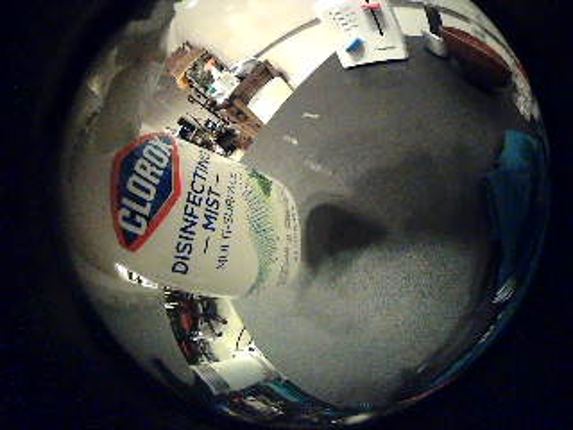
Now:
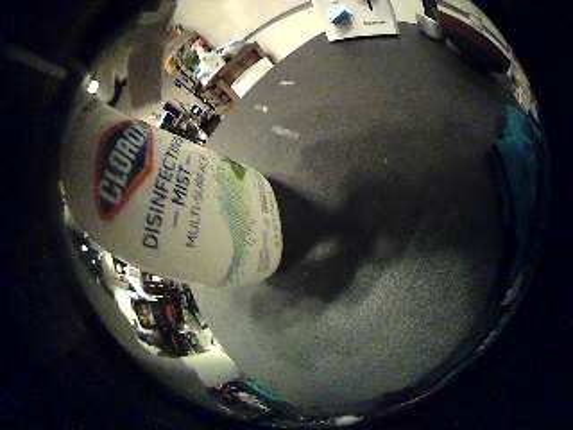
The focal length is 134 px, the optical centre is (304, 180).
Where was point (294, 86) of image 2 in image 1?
[317, 119]
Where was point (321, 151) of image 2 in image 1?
[347, 178]
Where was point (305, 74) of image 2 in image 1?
[324, 101]
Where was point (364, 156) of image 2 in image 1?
[381, 183]
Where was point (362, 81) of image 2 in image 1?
[376, 111]
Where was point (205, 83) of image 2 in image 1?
[220, 101]
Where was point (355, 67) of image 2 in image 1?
[368, 94]
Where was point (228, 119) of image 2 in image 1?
[254, 142]
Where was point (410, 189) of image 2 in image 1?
[416, 207]
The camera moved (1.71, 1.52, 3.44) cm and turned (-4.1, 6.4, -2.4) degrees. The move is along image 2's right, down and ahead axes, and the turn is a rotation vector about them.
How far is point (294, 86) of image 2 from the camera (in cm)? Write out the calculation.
In image 1: (317, 119)
Lens distortion: too large to triangulate
Estimated depth: about 18.8 cm
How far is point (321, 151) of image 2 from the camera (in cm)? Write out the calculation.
In image 1: (347, 178)
Lens distortion: small
With the camera's turn undone = (347, 178) rotated by (4.1, -6.4, 2.4) degrees = (331, 170)
Shift in y = 170 - 151 = 19 px
Pixels from centre = 170 - 180 = -10 px
Depth = (focal length * move down - pixels from centre * move ahead) / shift = (134 * 1.52 - (-10) * 3.44) / 19 = (203.68 - (-34.4)) / 19 = 238.08 / 19 = 12.5 cm
